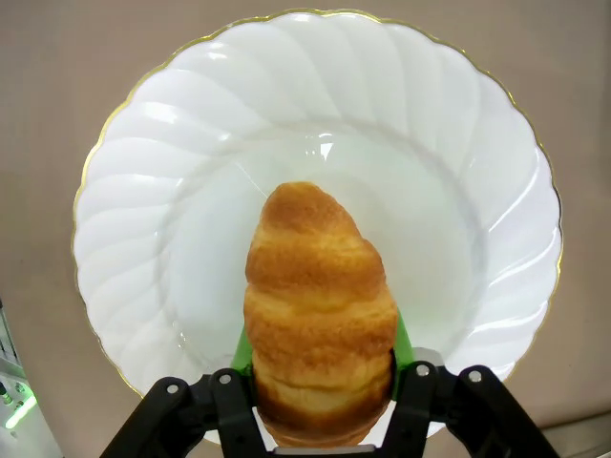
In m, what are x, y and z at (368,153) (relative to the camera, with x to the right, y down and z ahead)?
(0.023, -0.030, 0.123)

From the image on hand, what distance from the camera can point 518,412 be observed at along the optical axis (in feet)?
0.240

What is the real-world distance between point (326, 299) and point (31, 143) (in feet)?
0.518

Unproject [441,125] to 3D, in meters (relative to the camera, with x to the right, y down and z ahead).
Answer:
(0.050, -0.041, 0.116)

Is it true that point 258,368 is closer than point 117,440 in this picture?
No

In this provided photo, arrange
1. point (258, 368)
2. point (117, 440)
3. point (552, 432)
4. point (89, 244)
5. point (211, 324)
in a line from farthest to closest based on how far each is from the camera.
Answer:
point (552, 432)
point (211, 324)
point (89, 244)
point (258, 368)
point (117, 440)

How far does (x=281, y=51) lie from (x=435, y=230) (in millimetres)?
91

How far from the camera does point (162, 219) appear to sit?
0.131 meters

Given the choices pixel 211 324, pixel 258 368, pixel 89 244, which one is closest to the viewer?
pixel 258 368

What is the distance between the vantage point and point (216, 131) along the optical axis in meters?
0.119

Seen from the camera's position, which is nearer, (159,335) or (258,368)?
(258,368)

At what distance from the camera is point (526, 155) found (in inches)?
4.51

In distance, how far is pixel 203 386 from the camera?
101 mm

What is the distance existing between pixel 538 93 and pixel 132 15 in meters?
0.177

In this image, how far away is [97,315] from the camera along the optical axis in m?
0.140

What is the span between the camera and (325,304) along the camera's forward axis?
0.333 ft

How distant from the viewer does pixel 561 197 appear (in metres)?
0.133

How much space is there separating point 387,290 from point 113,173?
0.369ft

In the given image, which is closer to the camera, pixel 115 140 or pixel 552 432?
pixel 115 140

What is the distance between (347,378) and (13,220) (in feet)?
0.615

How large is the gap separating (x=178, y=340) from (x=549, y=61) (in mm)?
216

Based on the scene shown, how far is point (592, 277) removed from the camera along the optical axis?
148mm

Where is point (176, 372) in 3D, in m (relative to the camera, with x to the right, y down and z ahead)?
(-0.065, 0.069, 0.156)
